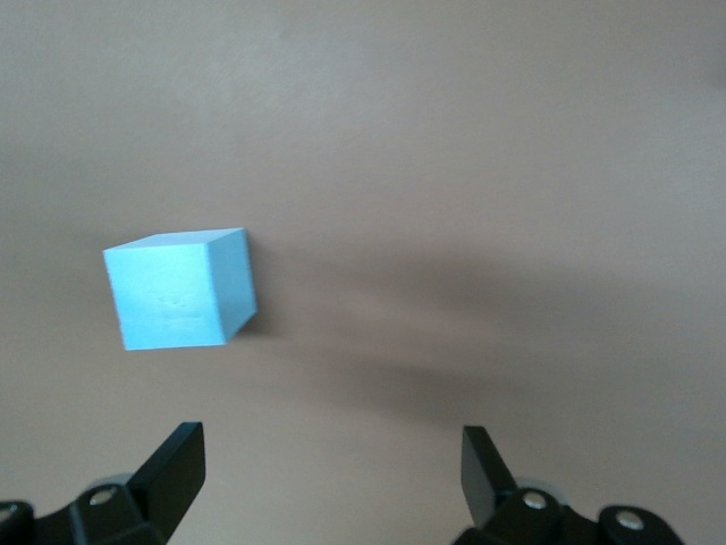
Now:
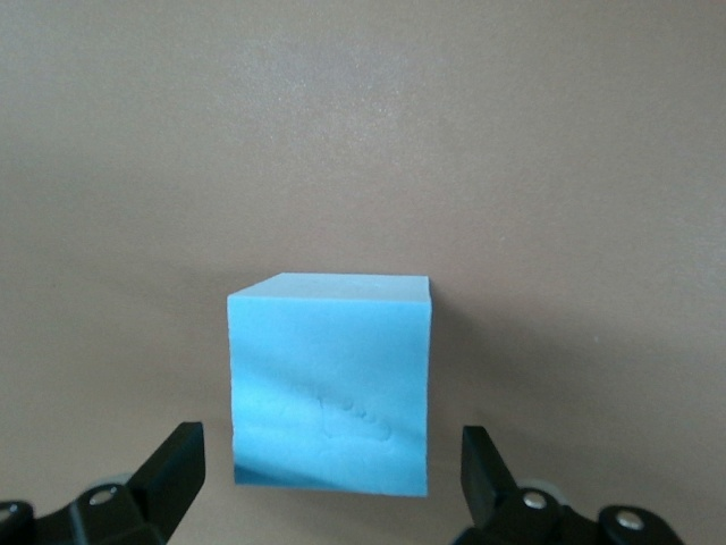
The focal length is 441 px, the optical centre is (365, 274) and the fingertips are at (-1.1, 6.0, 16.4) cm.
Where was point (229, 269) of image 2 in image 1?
[115, 232]
